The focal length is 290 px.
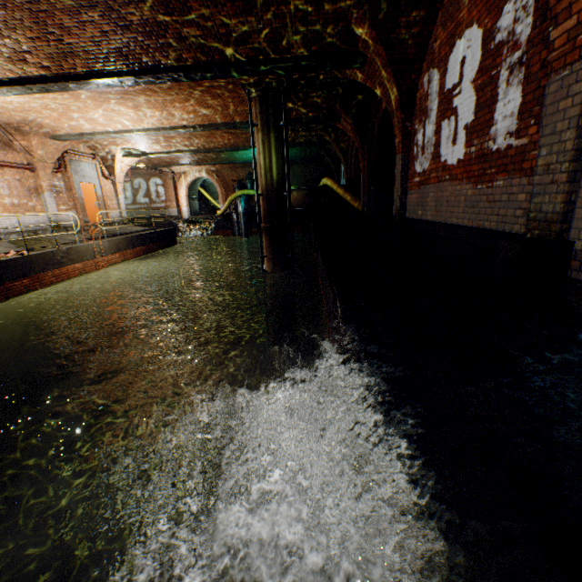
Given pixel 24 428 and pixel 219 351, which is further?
pixel 219 351

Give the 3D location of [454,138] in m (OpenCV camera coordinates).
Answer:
(2.84, -2.65, 5.06)

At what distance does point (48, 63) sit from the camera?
6602 mm

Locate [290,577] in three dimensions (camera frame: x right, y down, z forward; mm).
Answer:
(-8, 4772, 4840)

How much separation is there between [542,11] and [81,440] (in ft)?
42.1

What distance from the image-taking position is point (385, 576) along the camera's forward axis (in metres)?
2.41

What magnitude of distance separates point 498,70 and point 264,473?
8687 mm

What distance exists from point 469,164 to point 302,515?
7026 mm

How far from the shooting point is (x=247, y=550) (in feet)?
18.0

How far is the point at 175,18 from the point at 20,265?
886cm

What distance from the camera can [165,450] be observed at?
8.32 m

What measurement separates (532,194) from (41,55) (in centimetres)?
959

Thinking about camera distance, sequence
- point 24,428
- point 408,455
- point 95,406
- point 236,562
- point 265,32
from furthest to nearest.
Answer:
1. point 95,406
2. point 24,428
3. point 265,32
4. point 236,562
5. point 408,455

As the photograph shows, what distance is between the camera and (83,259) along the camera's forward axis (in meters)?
12.1

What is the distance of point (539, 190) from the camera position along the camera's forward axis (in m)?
3.03

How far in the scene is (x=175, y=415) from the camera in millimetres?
9508

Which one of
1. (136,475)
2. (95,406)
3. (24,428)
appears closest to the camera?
(136,475)

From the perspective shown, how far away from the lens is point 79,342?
39.0 ft

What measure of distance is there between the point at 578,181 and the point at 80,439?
1205cm

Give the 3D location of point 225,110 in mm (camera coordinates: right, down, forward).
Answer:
(-2439, -6678, 10766)

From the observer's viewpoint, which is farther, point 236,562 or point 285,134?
point 285,134

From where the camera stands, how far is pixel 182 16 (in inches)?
218

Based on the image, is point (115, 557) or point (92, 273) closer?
point (115, 557)
